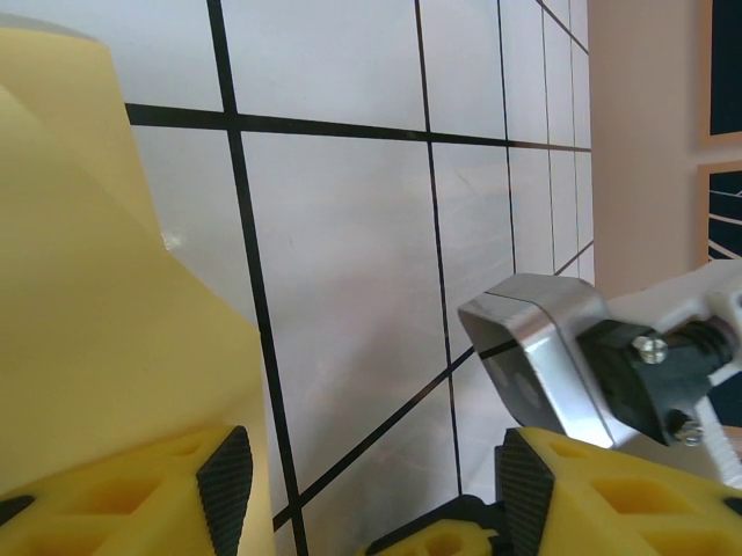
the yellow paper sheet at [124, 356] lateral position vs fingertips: left: 4 centimetres
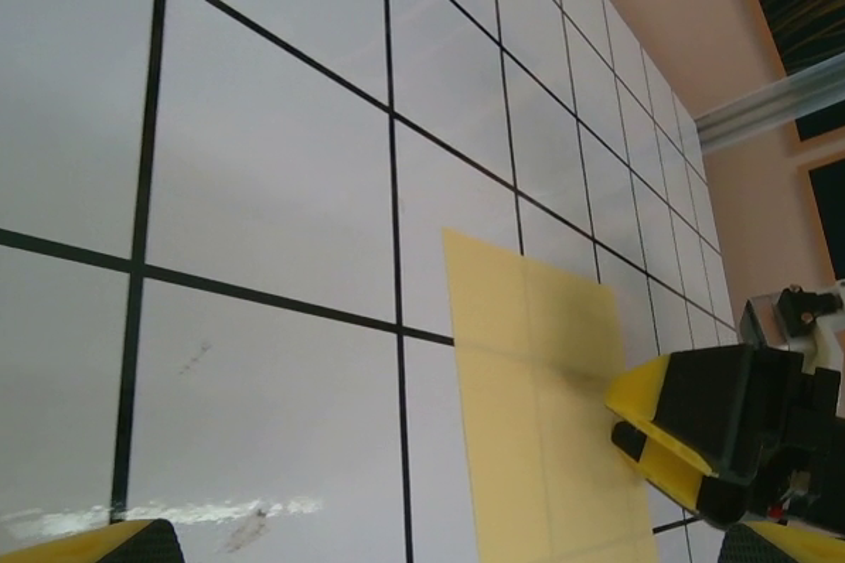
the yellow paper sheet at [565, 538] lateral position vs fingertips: right: 6 centimetres
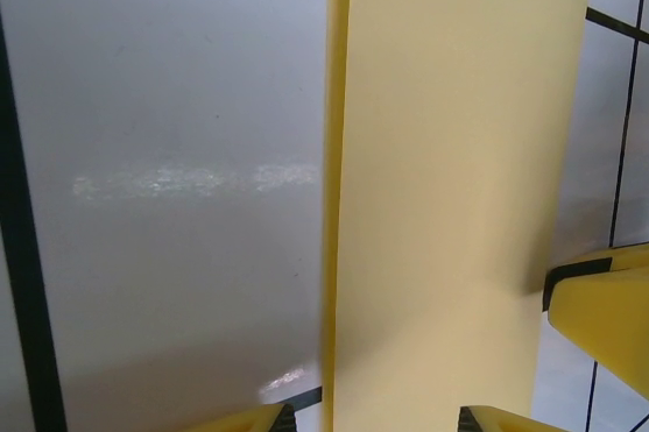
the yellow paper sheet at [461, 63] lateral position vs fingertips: right: 2 centimetres
